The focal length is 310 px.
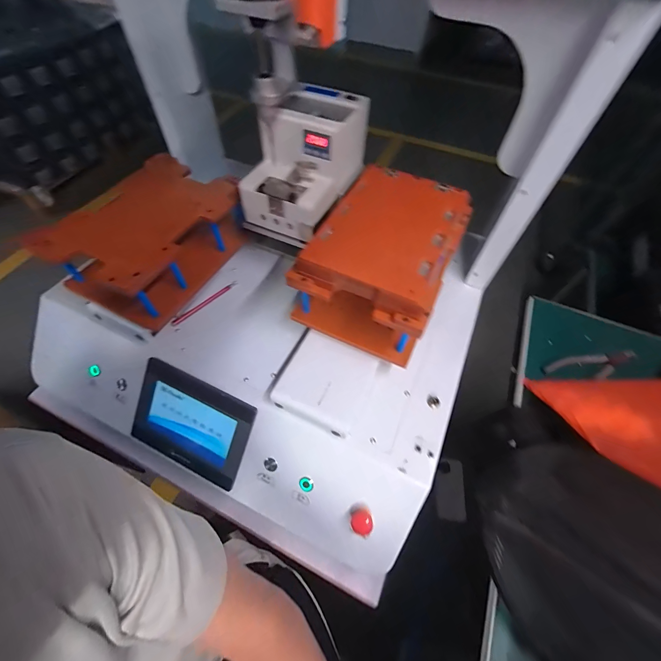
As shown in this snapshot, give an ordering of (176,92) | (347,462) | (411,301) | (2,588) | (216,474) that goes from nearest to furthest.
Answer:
(2,588)
(411,301)
(347,462)
(216,474)
(176,92)

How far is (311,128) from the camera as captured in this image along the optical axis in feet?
1.467

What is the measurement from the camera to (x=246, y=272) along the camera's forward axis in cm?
59.4

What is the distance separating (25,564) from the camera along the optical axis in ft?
0.531

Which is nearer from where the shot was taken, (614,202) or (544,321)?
(544,321)

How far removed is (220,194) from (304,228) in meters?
0.153

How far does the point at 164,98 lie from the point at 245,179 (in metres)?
0.272

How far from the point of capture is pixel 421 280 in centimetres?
37.4

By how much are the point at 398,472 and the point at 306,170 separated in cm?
46.0

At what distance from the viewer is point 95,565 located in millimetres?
189

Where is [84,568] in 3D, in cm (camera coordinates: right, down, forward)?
(-14.4, 13.9, 18.3)

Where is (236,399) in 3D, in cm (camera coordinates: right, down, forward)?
(-14.1, 10.3, 47.0)

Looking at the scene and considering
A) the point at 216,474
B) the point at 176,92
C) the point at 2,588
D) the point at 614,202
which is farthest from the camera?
the point at 614,202

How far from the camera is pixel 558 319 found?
538 mm

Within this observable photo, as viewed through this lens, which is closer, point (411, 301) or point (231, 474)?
point (411, 301)

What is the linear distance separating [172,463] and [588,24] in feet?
2.645

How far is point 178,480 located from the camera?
0.548 metres

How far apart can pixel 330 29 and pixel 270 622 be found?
0.625 metres

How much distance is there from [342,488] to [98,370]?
0.457m

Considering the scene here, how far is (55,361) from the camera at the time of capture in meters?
0.556

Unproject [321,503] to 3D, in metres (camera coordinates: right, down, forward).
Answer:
(-0.012, 0.248, 0.448)

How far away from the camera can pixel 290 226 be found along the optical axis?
499 mm
